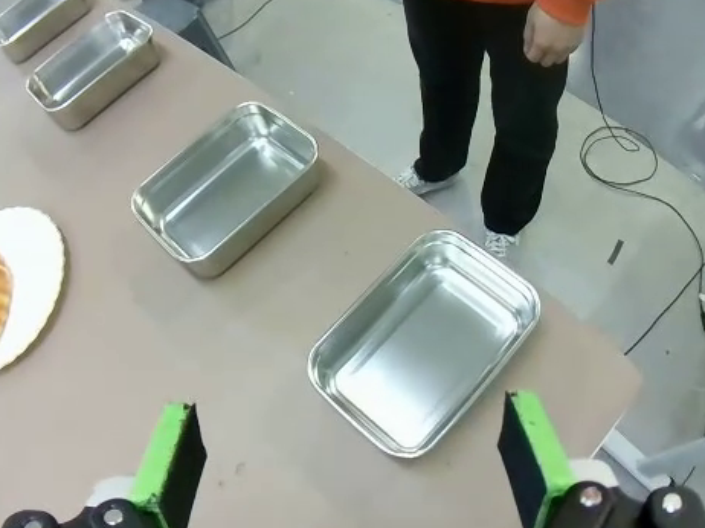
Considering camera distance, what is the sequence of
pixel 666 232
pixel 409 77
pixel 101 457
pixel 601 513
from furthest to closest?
1. pixel 409 77
2. pixel 666 232
3. pixel 101 457
4. pixel 601 513

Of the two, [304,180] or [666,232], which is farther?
[666,232]

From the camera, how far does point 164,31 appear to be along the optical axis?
75.4cm

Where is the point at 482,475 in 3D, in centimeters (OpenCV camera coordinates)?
(11.3, 18.1, 44.0)

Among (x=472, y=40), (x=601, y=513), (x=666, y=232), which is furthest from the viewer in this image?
(x=666, y=232)

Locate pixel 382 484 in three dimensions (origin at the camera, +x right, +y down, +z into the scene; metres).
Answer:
(0.027, 0.189, 0.445)

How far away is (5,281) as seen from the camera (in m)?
0.553

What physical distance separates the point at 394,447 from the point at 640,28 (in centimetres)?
219.0

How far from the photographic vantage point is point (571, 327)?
49.1 centimetres

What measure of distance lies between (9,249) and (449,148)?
1.137 metres

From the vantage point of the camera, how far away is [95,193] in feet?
2.036

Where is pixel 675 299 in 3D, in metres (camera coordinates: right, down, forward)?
(0.936, 0.104, 1.402)

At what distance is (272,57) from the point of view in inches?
79.77

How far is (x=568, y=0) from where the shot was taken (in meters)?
0.677

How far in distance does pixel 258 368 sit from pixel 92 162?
1.199ft

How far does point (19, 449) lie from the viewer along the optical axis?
481 mm

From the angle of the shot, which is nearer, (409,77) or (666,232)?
(666,232)

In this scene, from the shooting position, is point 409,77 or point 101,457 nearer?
point 101,457

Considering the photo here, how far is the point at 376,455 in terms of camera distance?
18.00 inches

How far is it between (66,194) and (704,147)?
1.915 metres

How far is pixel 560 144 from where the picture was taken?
1.684 meters

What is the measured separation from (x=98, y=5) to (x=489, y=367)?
85.0 centimetres

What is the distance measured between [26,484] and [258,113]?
472mm
